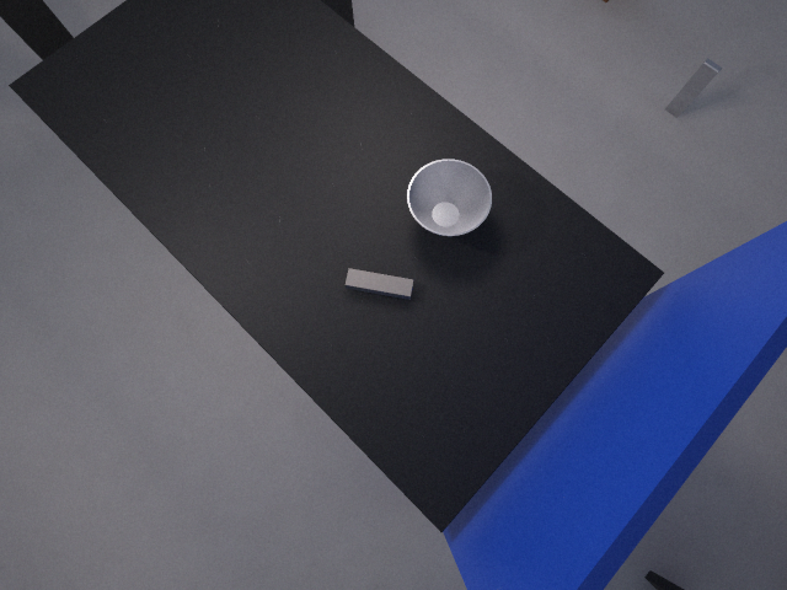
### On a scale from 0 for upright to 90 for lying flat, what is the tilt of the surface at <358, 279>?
89 deg

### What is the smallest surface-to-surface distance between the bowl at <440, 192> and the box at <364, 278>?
11.9 cm

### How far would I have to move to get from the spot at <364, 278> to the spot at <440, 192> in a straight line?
29.5 cm

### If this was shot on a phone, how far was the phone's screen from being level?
16 deg

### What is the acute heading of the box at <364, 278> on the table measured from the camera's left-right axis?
11 deg

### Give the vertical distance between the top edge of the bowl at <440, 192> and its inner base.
9.6 cm

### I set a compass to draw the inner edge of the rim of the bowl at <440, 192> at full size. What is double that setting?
18.9 cm

